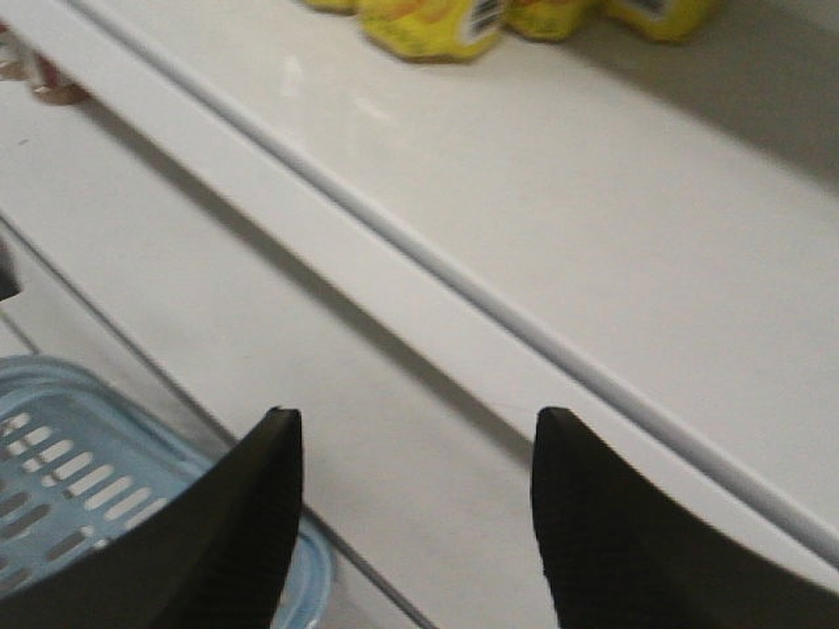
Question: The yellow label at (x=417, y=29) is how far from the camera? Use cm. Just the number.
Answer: 29.3

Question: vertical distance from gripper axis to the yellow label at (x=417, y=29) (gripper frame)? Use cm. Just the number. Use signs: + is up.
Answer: +7.7

